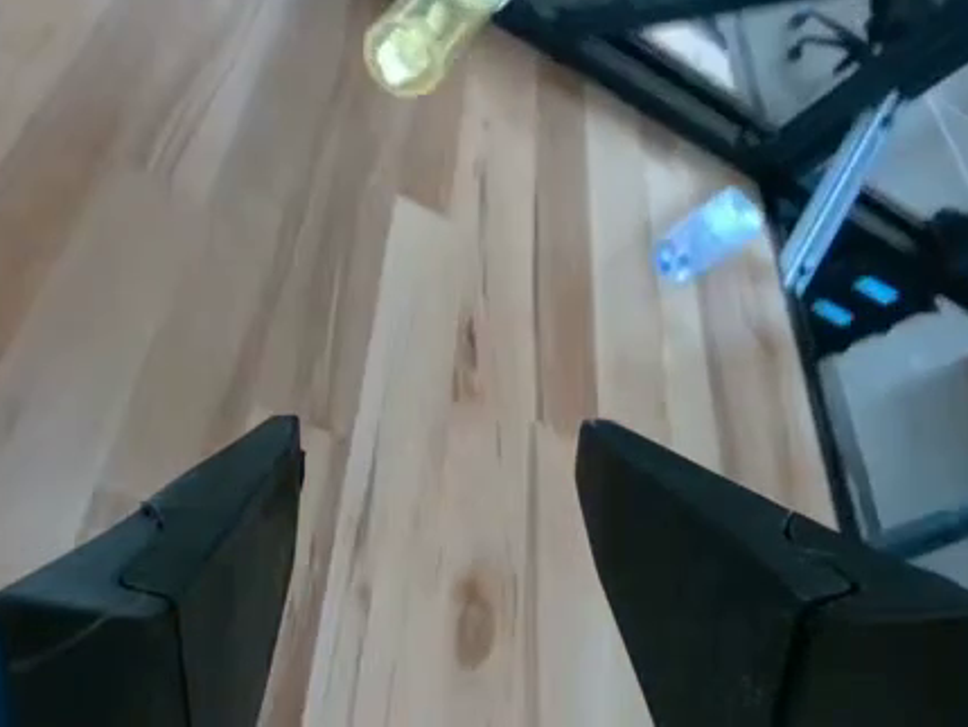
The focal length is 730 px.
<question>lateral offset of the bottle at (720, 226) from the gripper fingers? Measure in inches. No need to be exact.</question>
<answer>right by 7 inches</answer>
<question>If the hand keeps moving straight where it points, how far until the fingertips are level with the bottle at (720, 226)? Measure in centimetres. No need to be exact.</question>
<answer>33 centimetres</answer>
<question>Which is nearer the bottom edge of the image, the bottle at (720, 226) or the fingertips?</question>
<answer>the fingertips</answer>
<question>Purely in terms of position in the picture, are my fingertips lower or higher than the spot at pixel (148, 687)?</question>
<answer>higher</answer>
